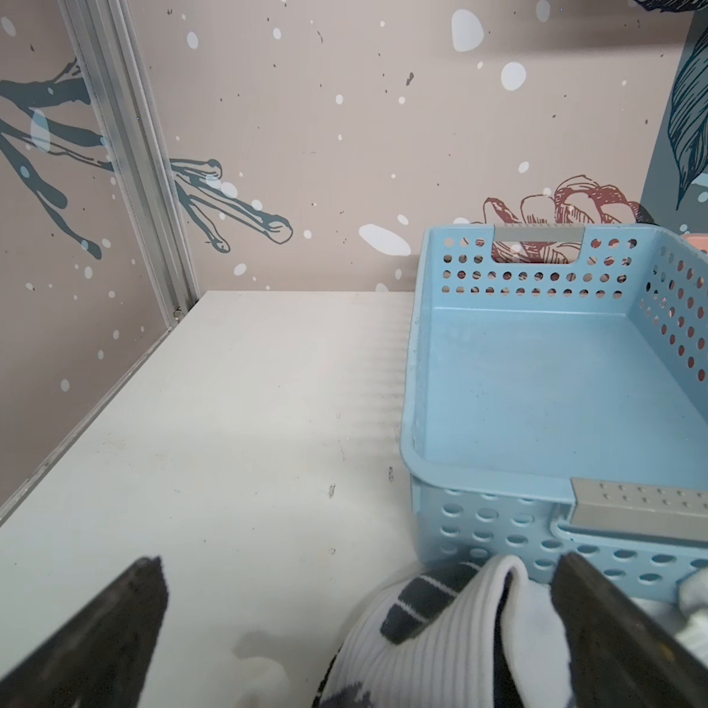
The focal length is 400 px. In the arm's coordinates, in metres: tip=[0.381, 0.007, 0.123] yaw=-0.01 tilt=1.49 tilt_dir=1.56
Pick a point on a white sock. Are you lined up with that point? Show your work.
White sock: pixel (439, 626)
Spot straight below the gripper: below the picture
Gap right in the picture ≈ 0.029 m
Gap up in the picture ≈ 0.017 m
Picture right, in the arm's axes = (cos(yaw), sin(yaw)) = (cos(-0.01), sin(-0.01)) = (1.000, -0.010)
Picture up, in the arm's axes = (-sin(yaw), cos(yaw)) = (0.010, 1.000)
Move = gap right × picture right + gap up × picture up = 0.029 × (1.000, -0.010) + 0.017 × (0.010, 1.000) = (0.029, 0.017) m
New position = tip + move = (0.381, 0.007) + (0.029, 0.017) = (0.410, 0.024) m
Distance to move = √(0.029² + 0.017²) = 0.034 m
Lined up (within 0.02 m)? 0.034 ≥ 0.02, so no
